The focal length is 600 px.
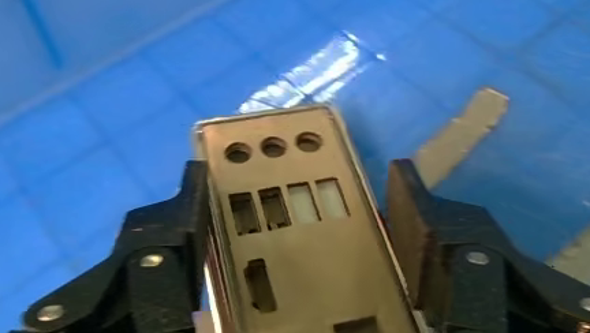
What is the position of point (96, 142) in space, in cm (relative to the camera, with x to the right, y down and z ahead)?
(-6.8, -0.8, 20.0)

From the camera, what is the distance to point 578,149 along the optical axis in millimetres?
187

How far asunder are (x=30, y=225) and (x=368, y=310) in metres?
0.11

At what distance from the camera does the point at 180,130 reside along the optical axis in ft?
0.66

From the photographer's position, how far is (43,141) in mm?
201

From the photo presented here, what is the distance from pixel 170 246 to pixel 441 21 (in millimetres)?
148

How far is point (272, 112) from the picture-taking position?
18.7 centimetres

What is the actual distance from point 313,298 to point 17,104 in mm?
130

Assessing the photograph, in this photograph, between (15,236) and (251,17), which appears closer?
(15,236)

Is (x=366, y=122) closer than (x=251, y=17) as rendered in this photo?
Yes

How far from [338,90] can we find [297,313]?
0.282 feet

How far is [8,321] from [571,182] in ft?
0.55

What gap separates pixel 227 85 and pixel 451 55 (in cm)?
8.0

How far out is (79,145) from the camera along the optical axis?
0.20 m

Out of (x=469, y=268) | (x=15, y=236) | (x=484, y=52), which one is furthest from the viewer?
(x=484, y=52)

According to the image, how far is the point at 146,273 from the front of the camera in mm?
111

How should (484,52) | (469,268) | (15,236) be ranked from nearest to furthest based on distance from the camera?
(469,268)
(15,236)
(484,52)

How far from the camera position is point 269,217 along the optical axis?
0.17 metres

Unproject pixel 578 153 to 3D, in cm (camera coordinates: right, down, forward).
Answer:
(8.6, -0.4, 18.6)

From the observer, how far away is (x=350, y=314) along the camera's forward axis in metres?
0.15

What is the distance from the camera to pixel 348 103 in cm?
20.4

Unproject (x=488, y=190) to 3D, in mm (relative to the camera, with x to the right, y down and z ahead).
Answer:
(57, 7, 181)

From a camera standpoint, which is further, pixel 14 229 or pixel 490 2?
pixel 490 2
